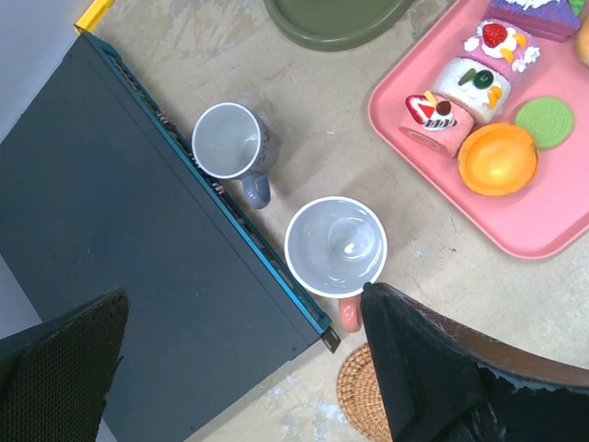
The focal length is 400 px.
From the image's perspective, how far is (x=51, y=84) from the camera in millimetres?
468

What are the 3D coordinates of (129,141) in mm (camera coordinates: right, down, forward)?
(-188, -90, 438)

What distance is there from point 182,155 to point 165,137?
1.16 inches

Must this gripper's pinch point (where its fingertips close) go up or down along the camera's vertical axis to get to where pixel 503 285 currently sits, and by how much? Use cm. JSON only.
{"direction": "down", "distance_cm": 3.4}

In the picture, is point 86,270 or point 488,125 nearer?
point 488,125

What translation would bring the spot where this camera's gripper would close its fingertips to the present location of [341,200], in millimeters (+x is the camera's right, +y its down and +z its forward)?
(53, -43, 166)

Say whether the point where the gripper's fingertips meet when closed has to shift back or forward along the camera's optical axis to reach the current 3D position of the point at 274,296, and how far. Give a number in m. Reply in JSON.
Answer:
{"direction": "forward", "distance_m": 0.246}

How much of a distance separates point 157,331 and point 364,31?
0.384 meters

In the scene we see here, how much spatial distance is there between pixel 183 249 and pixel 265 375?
157 millimetres

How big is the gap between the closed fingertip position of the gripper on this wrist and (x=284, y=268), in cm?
27.6

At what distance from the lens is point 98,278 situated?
1.488 ft

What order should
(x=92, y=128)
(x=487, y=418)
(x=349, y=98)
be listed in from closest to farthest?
(x=487, y=418)
(x=349, y=98)
(x=92, y=128)

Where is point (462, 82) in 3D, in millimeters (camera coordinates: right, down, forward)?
(137, -113, 331)

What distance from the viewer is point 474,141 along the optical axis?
0.353 meters

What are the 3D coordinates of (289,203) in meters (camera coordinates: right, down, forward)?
(-0.006, -0.018, 0.432)

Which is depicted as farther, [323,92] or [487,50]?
[323,92]

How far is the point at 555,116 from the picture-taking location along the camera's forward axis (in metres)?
0.354

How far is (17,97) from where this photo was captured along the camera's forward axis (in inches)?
21.34

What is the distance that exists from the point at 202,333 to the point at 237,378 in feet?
0.198

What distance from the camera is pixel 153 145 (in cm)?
43.0

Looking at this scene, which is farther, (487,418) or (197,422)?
(197,422)

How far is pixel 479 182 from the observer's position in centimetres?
35.4

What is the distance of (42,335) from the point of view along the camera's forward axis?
0.089 m

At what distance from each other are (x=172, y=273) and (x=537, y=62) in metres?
0.407

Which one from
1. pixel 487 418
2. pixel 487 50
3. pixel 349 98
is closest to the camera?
pixel 487 418

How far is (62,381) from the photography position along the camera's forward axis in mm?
93

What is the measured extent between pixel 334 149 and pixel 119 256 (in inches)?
10.68
